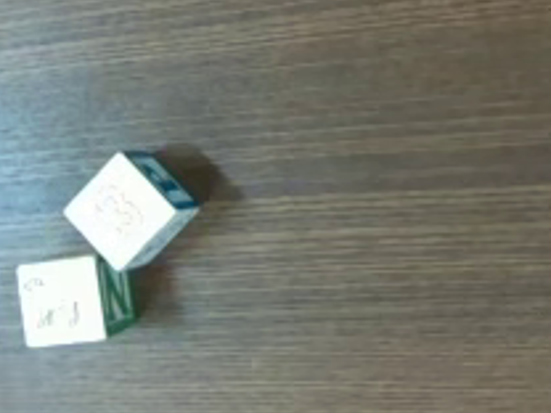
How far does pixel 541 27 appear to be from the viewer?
0.958 ft

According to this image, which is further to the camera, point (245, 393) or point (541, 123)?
point (245, 393)

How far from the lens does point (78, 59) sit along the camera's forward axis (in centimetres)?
32.8

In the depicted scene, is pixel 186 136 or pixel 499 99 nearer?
pixel 499 99

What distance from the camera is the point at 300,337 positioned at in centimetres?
31.5

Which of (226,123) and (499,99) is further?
(226,123)

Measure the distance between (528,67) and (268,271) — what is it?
11.7 centimetres

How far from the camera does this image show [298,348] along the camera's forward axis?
1.036 ft

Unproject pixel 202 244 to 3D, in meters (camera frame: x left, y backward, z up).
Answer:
(0.027, -0.321, -0.014)

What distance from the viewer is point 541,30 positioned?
29.2 centimetres

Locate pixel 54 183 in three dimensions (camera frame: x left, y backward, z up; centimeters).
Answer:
(8.5, -33.3, 0.9)

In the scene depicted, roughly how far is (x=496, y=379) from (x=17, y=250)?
18.6 cm

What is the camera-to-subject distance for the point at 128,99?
0.33 metres

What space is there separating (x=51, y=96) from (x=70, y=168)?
2.9 cm

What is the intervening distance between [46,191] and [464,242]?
159 mm

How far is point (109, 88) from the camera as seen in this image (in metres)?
0.33

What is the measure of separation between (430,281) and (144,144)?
0.12 meters

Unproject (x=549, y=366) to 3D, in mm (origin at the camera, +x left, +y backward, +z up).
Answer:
(-94, -298, -55)

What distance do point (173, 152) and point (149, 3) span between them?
57 mm

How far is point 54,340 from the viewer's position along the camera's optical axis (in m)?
0.30

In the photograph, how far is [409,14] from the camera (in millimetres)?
301
